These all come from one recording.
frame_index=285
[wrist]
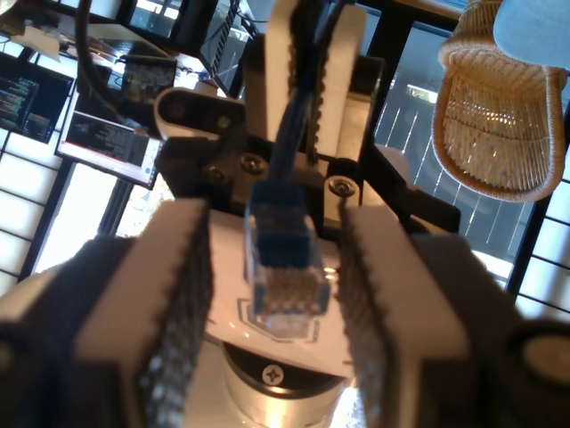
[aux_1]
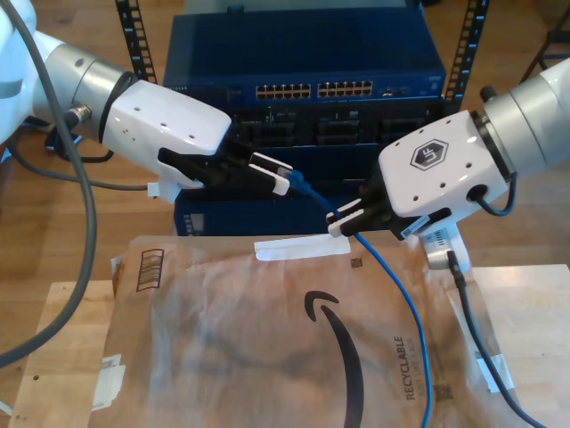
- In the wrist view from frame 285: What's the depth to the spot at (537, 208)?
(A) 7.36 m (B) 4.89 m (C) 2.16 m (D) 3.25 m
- C
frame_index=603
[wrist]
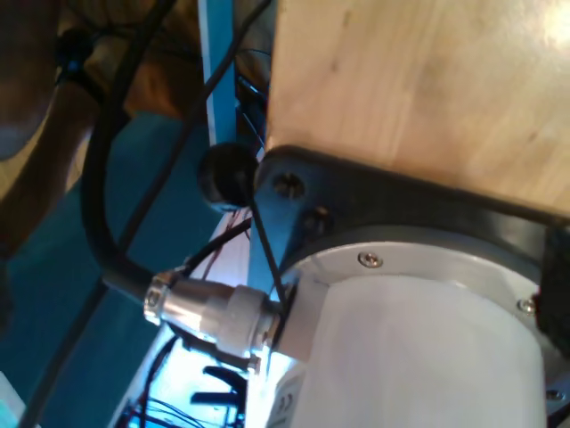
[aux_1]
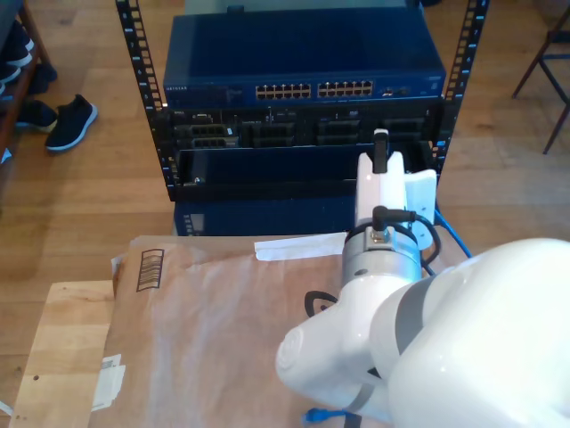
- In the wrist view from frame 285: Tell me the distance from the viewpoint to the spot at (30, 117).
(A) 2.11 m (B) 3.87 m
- A
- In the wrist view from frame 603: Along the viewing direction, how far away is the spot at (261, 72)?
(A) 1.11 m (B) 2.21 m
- A
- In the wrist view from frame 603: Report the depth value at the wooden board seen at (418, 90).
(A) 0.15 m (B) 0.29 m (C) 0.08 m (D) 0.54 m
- A
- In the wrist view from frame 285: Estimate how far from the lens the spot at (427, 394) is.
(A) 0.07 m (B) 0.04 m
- A
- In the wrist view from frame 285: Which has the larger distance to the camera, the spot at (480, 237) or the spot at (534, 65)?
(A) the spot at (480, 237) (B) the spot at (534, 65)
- A
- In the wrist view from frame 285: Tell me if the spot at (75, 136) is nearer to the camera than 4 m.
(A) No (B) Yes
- B
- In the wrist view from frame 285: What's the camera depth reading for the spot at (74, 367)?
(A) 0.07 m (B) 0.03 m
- A
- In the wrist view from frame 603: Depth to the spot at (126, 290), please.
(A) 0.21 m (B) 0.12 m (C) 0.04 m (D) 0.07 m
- A
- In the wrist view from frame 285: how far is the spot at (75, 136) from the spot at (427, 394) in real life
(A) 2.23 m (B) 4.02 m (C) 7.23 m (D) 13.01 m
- A
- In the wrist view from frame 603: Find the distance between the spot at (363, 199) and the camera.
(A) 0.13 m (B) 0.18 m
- B
